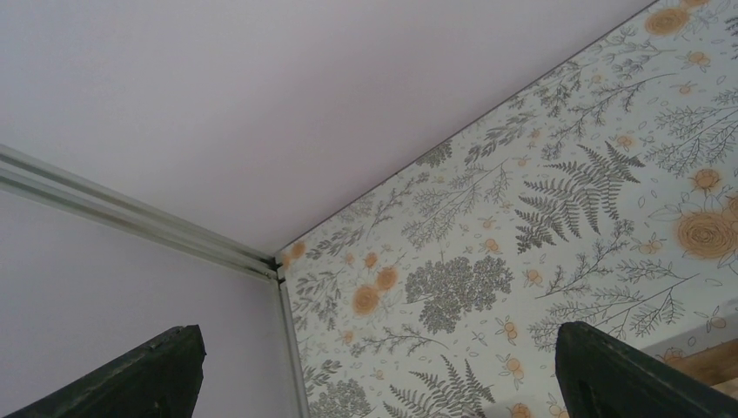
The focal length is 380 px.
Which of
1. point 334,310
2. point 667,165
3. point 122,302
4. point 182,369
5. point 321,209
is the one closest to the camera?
point 182,369

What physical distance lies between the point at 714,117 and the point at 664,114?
0.130 feet

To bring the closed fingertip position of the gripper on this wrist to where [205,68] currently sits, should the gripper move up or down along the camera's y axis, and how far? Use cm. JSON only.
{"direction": "up", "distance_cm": 17.5}

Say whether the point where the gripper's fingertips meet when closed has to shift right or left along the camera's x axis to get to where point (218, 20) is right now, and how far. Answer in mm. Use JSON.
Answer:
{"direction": "left", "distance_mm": 144}

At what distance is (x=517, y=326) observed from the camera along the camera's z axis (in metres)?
0.390

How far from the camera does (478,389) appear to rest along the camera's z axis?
0.385 metres

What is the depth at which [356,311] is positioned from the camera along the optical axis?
1.642ft

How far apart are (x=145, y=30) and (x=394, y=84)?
0.262 m

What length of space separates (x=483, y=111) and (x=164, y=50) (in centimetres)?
39.9

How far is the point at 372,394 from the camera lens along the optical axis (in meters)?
0.443

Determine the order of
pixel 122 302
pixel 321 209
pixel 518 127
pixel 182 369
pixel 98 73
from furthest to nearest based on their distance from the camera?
pixel 321 209, pixel 518 127, pixel 122 302, pixel 98 73, pixel 182 369

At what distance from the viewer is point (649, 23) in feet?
1.465

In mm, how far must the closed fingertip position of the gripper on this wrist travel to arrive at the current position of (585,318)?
344

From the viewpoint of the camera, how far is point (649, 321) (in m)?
0.334

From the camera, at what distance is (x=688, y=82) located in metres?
0.397

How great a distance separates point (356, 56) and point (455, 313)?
0.310 meters

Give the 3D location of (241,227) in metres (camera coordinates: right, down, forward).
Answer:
(-0.197, 0.030, 0.575)

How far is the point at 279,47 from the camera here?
1.261 ft

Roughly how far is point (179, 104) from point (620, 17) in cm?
54.0

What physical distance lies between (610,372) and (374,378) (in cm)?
41.7

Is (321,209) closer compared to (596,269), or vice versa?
(596,269)

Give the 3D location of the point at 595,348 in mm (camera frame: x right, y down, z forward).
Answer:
(46, 29, 77)

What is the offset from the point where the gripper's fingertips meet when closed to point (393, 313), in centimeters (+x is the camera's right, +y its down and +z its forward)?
(2.7, 9.8, 37.5)

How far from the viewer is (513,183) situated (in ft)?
1.499

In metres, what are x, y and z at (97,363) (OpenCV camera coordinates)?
(-0.261, 0.149, 0.356)

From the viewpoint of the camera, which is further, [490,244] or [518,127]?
[518,127]

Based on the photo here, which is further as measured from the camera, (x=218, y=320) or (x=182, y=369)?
(x=218, y=320)
